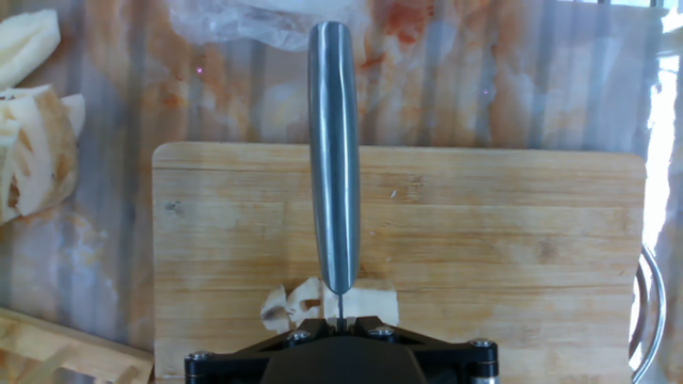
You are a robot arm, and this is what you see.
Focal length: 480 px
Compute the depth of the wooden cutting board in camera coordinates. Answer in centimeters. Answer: about 33.7 cm
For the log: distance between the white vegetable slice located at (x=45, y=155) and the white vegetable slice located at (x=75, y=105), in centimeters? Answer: about 3.9 cm
